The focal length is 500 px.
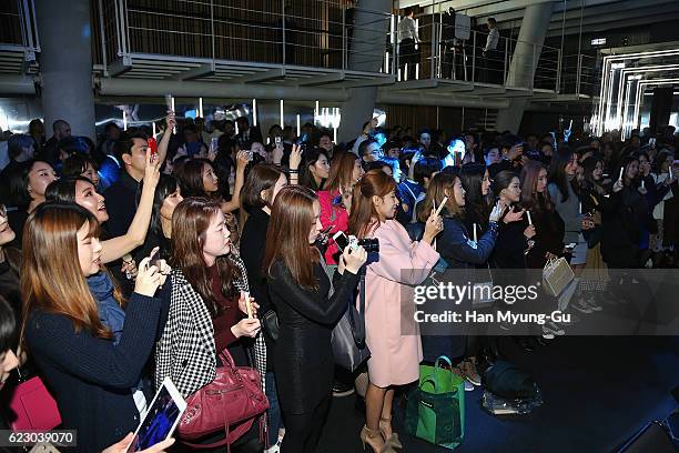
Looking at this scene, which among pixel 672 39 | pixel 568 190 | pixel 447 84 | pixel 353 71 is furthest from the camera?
pixel 672 39

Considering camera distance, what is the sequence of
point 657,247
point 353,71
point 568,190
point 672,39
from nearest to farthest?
point 568,190 < point 657,247 < point 353,71 < point 672,39

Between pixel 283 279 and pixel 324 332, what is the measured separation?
40cm

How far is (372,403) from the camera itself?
3.33 meters

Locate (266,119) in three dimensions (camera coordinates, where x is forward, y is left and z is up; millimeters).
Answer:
(12250, 1767, 2603)

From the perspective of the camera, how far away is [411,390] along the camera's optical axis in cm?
369

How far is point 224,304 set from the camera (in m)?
2.62

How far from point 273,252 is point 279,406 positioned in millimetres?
1176

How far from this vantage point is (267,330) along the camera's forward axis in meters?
2.90

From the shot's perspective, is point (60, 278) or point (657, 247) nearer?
point (60, 278)

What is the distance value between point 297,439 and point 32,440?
50.8 inches

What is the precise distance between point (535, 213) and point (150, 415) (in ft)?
13.8

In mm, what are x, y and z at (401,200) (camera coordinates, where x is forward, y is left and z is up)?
(5020, -613, 260)

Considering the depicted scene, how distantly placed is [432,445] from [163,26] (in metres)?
10.5

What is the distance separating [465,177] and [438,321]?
51.8 inches

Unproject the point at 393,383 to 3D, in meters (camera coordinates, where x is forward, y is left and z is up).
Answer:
(3.24, -0.35, -1.01)

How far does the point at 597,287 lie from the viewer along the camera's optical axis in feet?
20.1

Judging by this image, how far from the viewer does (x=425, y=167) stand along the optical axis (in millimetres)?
5641

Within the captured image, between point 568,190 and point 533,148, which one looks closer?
point 568,190

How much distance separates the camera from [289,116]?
1262 cm

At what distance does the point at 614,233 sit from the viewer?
576 cm

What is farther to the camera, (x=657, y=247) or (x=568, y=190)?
(x=657, y=247)

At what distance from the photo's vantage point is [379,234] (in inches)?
126
